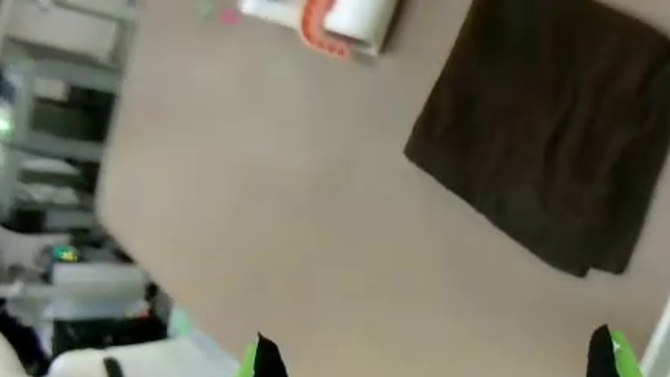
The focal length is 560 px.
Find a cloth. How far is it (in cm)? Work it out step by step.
Location: (545, 124)
Endpoints: (505, 230), (606, 6)
Apparent span = √((606 − 505)² + (230 − 6)²) = 246 px
Actual span ≈ 16.1 cm
Distance from the camera = focal length × actual span ÷ apparent span = 560 × 16.1 ÷ 246 = 36.7 cm
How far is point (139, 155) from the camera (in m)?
0.691
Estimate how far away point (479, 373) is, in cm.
37.6
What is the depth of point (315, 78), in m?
0.497
